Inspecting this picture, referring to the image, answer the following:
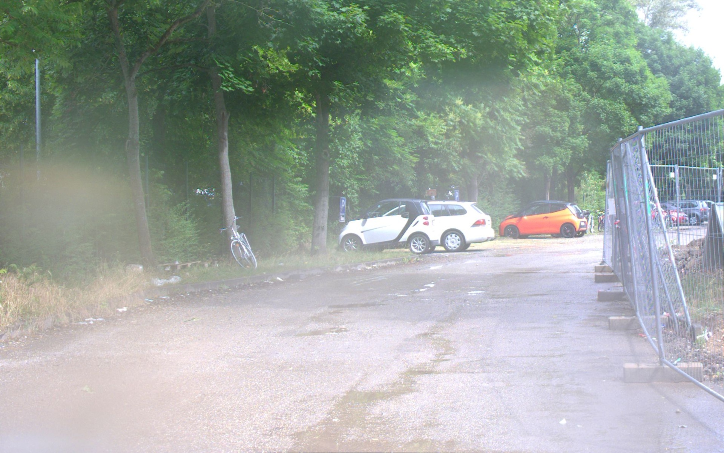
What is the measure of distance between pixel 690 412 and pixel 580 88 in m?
53.9

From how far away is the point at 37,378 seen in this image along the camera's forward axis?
1109 cm

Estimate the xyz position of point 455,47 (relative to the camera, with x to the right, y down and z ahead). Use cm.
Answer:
(194, -351, 2620)

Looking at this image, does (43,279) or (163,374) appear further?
(43,279)

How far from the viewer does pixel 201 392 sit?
10.4m

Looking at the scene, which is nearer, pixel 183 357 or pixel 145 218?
pixel 183 357

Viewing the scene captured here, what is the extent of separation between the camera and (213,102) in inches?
1049

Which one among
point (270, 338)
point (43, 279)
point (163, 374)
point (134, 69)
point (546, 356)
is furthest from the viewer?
point (134, 69)

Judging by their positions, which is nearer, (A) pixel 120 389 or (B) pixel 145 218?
(A) pixel 120 389

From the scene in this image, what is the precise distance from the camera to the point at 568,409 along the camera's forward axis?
361 inches

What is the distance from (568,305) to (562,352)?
4.54 metres

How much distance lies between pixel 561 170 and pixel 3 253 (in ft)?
152

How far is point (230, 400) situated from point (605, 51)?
55.3 meters

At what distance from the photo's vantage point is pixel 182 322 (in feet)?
50.7

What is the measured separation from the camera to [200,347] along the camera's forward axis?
513 inches

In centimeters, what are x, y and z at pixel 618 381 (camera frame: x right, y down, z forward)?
(211, 128, 1050)

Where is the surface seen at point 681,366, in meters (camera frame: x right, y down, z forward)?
(2.52, 1.12, 10.10)

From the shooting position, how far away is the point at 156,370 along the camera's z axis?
37.6 ft

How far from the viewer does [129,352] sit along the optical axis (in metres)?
13.0

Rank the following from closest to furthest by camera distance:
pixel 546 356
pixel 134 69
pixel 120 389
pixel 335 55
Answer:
pixel 120 389 → pixel 546 356 → pixel 134 69 → pixel 335 55

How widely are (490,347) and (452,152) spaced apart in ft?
104

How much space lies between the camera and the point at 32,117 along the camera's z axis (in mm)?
28461

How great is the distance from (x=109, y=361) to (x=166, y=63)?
12990 mm
